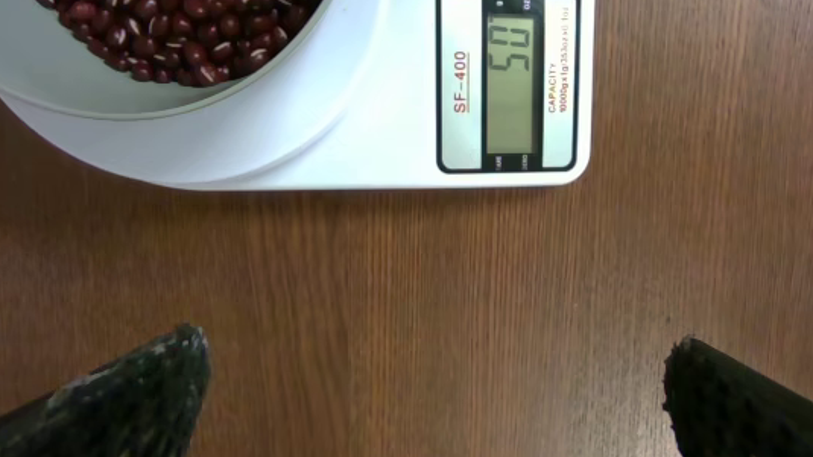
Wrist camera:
> I need the length of the display. Measure in cm. A rough figure will do.
5 centimetres
> How far from the camera would you say the display is (cm)? A rough figure will do.
19 centimetres
> The scale is how far from the camera (cm)? A rough figure will do.
18 centimetres
